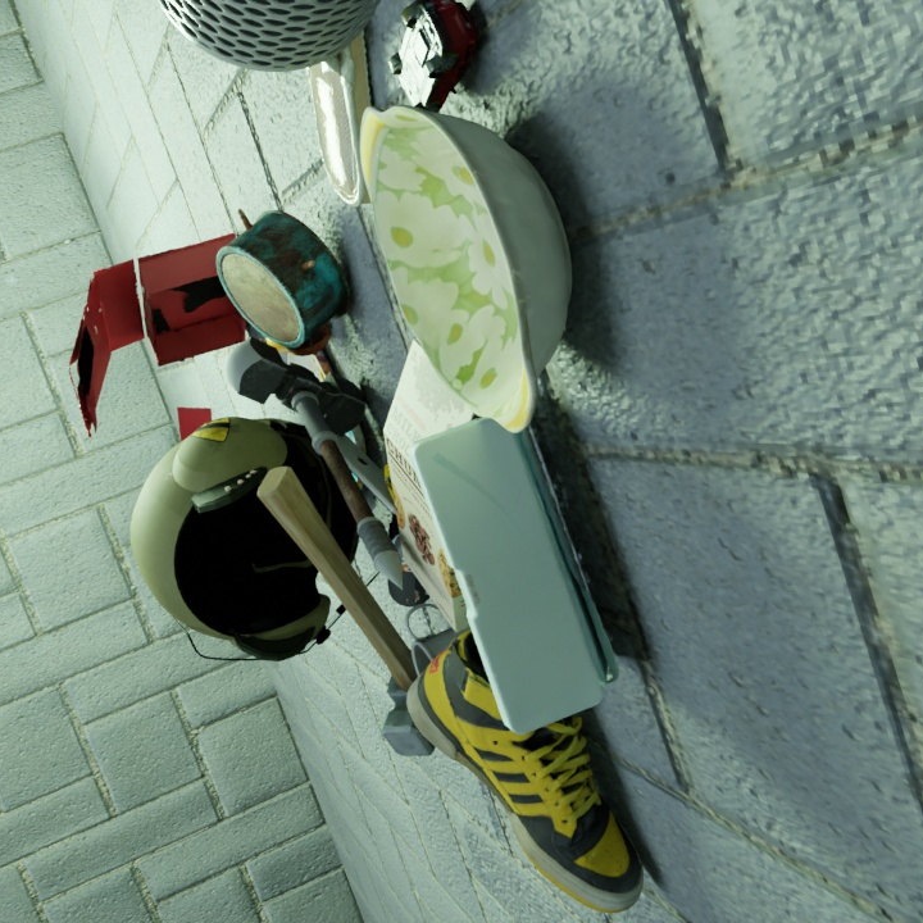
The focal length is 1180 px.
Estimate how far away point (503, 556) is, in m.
0.721
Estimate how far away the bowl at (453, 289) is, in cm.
69.5
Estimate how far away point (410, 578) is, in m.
1.126
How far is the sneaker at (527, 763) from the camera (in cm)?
90.3
